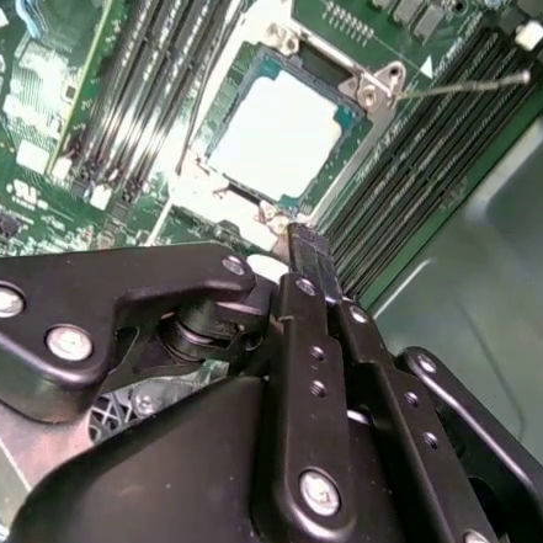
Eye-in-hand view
1. i need the depth for the cpu
(Unit: cm)
20.9
2. Determine the physical width of the cpu. (Unit: cm)
4.4
